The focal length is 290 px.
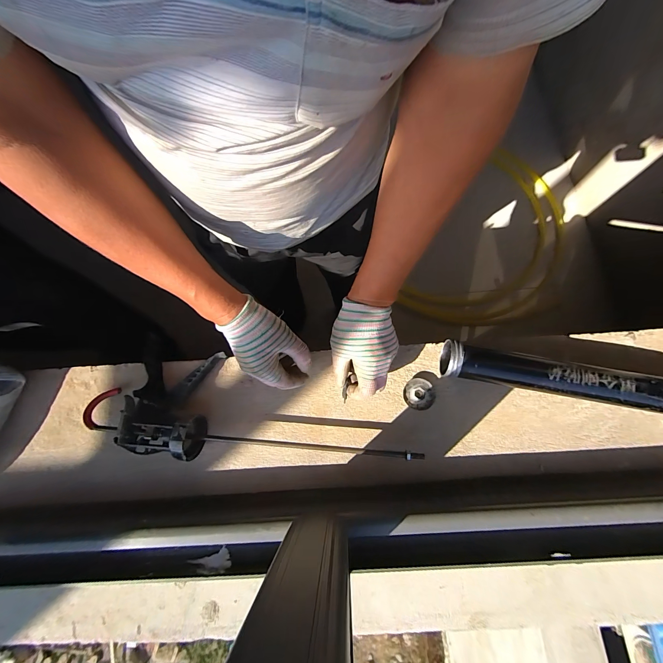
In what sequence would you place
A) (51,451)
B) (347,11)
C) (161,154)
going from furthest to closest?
(51,451)
(161,154)
(347,11)

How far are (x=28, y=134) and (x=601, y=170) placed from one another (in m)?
1.867

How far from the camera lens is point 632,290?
3.762 feet

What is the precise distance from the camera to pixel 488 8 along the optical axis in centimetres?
17.6

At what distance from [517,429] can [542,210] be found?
1.437 metres

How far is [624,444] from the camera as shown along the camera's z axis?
0.432 meters

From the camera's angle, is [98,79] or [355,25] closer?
[355,25]

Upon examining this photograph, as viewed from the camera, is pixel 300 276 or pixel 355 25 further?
pixel 300 276

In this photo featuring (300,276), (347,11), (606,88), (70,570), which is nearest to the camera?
(347,11)

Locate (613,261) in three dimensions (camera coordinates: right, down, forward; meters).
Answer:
(1.200, -0.298, 1.247)

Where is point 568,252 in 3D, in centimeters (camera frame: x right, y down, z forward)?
(116.1, -38.6, 143.6)

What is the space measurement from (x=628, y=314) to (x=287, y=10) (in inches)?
60.86

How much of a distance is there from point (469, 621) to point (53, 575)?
55.7 centimetres

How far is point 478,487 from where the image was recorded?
41.2 cm

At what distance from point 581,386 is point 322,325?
2.643 ft

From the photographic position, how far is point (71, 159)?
24.6 cm

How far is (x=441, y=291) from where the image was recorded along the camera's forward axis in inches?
107.65

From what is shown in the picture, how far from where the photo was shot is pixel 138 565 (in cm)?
38.9

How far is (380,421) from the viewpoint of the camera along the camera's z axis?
1.506 ft

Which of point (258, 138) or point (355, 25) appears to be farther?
point (258, 138)

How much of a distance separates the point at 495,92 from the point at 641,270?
1.405 metres

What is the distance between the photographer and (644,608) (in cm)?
38.1

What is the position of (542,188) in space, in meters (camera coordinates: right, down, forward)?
(1.039, -0.704, 1.444)
